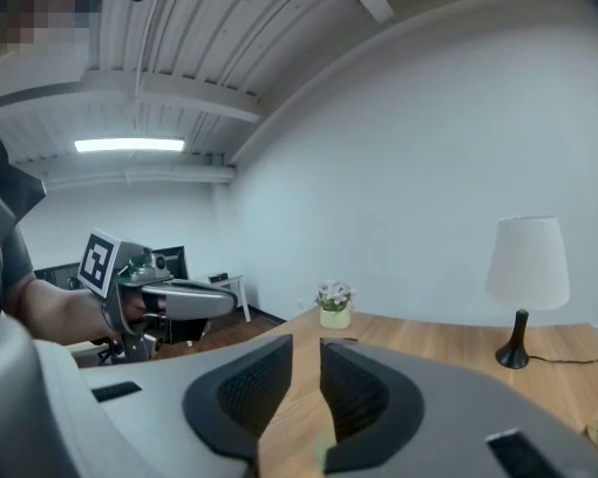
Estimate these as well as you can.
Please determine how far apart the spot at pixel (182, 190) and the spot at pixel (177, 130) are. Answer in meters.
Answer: 1.09
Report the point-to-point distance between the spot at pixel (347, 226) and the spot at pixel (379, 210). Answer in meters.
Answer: 0.29
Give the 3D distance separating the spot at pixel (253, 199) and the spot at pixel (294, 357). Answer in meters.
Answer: 2.17
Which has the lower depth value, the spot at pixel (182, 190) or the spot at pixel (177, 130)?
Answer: spot at pixel (177, 130)
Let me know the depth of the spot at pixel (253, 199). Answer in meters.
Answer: 2.37
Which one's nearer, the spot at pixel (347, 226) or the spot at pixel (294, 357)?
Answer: spot at pixel (294, 357)
